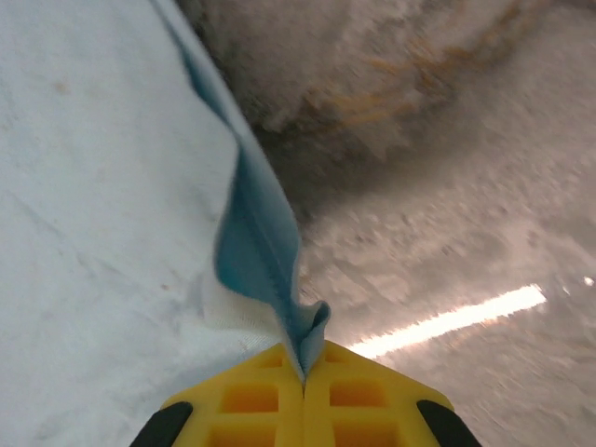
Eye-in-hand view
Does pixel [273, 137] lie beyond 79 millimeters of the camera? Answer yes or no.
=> yes
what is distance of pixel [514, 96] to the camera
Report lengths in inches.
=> around 4.1 inches
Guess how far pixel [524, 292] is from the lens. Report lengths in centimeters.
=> around 12.1 centimeters
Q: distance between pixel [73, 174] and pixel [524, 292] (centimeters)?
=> around 19.0 centimeters
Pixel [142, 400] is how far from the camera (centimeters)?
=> around 19.4 centimeters
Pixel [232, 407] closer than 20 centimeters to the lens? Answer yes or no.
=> yes
